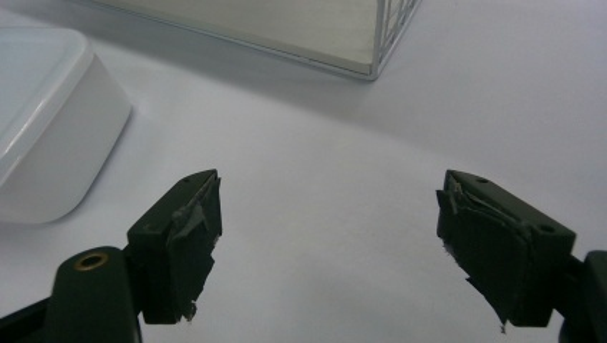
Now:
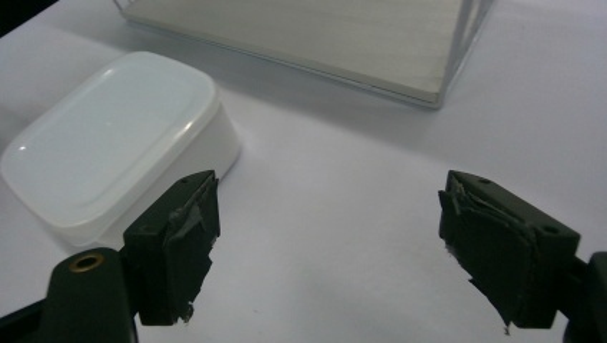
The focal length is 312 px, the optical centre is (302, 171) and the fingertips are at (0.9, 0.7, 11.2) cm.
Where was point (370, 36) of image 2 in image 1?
[306, 9]
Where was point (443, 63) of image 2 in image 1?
[373, 35]
